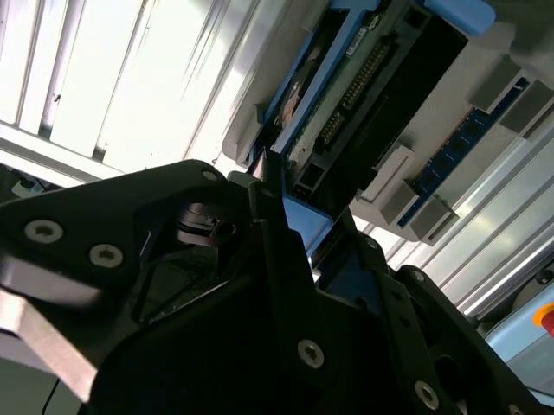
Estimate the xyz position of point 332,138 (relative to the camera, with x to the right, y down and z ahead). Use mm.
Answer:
(21, -24, 124)

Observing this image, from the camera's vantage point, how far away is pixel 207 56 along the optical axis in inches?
9.28

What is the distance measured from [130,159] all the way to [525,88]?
11.54 inches

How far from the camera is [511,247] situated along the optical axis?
1.137 ft

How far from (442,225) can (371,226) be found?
6.1 cm

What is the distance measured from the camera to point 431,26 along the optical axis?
0.101 meters

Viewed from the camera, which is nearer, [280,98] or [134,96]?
[280,98]

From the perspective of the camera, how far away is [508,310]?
38.7 cm

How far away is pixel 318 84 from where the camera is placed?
0.141 m

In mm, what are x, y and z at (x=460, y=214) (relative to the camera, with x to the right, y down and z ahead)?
(173, 9, 320)

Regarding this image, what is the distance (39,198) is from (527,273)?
1.459 ft

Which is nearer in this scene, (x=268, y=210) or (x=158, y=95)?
(x=268, y=210)

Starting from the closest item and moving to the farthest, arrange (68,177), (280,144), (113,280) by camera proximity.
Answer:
(113,280), (280,144), (68,177)

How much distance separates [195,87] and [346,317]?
0.209m

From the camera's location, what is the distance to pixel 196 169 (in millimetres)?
111

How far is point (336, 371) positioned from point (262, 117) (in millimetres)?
199

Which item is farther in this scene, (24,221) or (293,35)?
(293,35)

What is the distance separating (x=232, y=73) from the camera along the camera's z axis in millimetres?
242

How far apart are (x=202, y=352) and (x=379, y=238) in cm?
28.9

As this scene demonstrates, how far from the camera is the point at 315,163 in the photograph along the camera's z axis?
0.417 ft

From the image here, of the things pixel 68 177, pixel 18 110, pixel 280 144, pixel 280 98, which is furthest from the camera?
pixel 68 177

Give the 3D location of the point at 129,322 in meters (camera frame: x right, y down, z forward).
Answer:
(-0.029, 0.023, 0.067)

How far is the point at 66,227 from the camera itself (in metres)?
0.069
